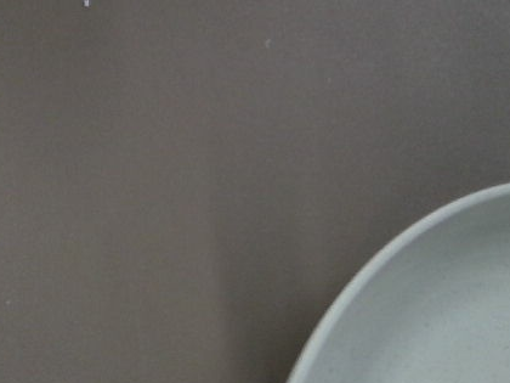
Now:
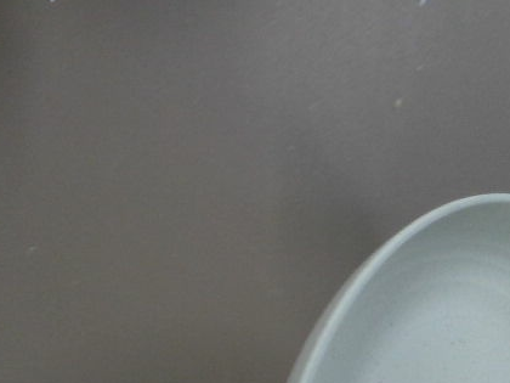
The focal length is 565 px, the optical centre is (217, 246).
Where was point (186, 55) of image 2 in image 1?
out of view
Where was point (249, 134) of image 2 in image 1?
out of view
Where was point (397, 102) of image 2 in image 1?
out of view
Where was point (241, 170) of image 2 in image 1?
out of view
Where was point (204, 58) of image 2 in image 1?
out of view
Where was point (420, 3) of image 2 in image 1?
out of view
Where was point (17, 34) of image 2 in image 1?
out of view
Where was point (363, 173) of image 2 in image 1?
out of view
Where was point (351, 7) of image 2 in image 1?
out of view
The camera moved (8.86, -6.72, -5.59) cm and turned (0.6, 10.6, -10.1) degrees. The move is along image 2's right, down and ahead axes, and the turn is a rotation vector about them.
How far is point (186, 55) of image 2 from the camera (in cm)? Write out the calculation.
Same point in image 1: out of view, so can't triangulate
Depth ~ 27.5 cm
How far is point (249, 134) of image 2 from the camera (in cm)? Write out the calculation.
Same point in image 1: out of view, so can't triangulate
Depth ~ 28.4 cm
